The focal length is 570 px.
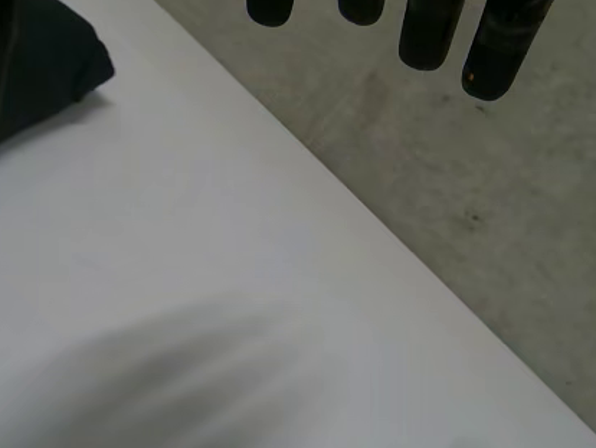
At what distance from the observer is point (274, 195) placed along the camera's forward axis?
1.777 feet

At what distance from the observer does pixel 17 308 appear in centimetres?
25.6

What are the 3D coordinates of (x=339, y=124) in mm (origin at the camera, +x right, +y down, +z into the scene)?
(49, -123, 707)

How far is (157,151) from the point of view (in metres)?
0.46

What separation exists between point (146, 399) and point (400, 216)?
0.47 metres

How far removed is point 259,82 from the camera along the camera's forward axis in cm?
75.5

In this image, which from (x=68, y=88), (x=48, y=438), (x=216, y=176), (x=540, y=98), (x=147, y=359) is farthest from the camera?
(x=540, y=98)

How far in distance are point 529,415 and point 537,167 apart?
24.8 cm

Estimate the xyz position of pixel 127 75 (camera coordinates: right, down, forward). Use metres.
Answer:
(-0.166, -0.144, 0.537)

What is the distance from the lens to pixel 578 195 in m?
0.59

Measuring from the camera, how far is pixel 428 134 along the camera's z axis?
658 millimetres

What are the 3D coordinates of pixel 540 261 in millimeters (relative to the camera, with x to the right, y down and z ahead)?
(253, 39, 617)

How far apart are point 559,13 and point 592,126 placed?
11.7 centimetres

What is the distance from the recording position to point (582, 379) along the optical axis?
2.005 feet

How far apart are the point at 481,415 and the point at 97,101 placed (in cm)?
40.5

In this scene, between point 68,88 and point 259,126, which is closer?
point 68,88

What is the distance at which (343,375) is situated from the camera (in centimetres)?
38.6

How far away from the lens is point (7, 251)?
0.909 feet

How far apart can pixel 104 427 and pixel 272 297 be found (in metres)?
0.18

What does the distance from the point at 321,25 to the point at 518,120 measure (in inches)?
10.26

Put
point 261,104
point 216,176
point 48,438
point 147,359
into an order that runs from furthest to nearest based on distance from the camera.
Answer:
point 261,104 → point 216,176 → point 147,359 → point 48,438

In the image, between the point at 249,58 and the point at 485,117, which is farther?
the point at 249,58

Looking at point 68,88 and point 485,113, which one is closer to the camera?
point 68,88
